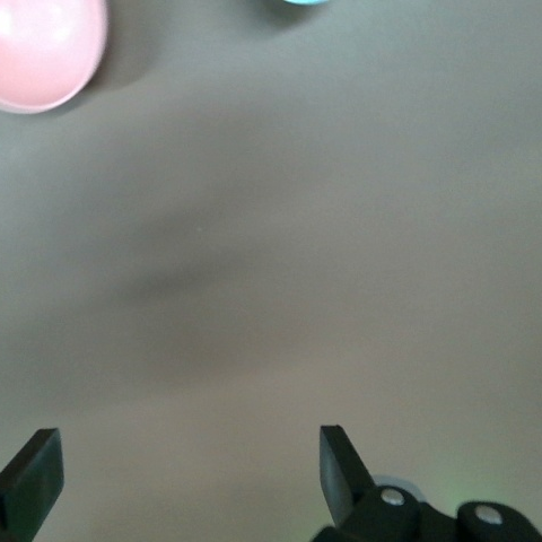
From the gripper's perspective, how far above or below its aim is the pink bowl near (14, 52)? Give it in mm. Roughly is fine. Up 217 millimeters.
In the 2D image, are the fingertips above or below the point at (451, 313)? Below.
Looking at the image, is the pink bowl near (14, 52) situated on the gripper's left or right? Left.
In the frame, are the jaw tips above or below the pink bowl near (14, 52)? Below.
